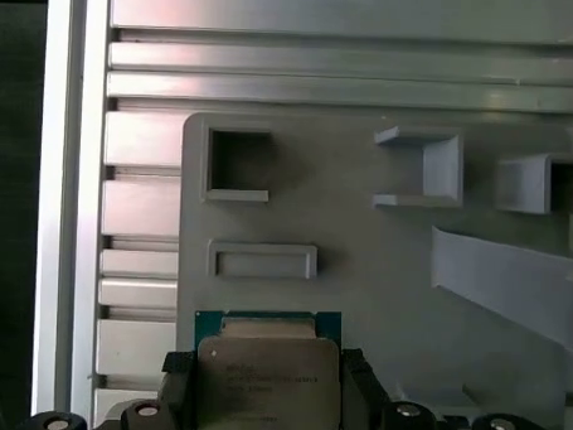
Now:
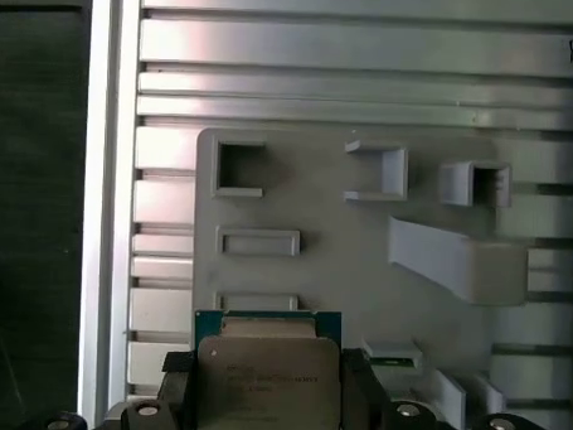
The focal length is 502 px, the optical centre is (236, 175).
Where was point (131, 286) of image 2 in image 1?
[99, 317]
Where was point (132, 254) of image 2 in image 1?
[100, 275]
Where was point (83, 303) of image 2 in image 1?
[37, 338]
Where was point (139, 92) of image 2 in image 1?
[109, 68]
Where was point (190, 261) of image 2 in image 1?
[174, 285]
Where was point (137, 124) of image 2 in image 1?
[108, 108]
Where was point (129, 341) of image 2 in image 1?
[95, 387]
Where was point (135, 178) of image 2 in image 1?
[104, 177]
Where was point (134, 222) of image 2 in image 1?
[102, 234]
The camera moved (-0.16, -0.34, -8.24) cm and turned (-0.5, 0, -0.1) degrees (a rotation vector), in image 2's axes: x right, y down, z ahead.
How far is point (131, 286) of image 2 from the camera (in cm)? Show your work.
Same point in image 1: (99, 317)
Lens distortion: small
With the camera's turn undone = (99, 317) rotated by (0.5, 0, 0.1) degrees = (99, 312)
Parallax in x = 99 - 131 = -32 px
Pixels from centre = 99 - 236 = -137 px
Depth = (focal length * move right - pixels from centre * move ahead) / parallax = (502 * (-0.16) - (-137) * (-8.24)) / (-32) = (-80.32 - 1128.88) / (-32) = -1209.2 / (-32) = 37.8 cm
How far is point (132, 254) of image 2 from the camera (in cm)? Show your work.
Same point in image 1: (100, 275)
Lens distortion: small
With the camera's turn undone = (100, 275) rotated by (0.5, 0, 0.1) degrees = (100, 270)
Parallax in x = 100 - 132 = -32 px
Pixels from centre = 100 - 236 = -136 px
Depth = (focal length * move right - pixels from centre * move ahead) / parallax = (502 * (-0.16) - (-136) * (-8.24)) / (-32) = (-80.32 - 1120.64) / (-32) = -1200.96 / (-32) = 37.5 cm
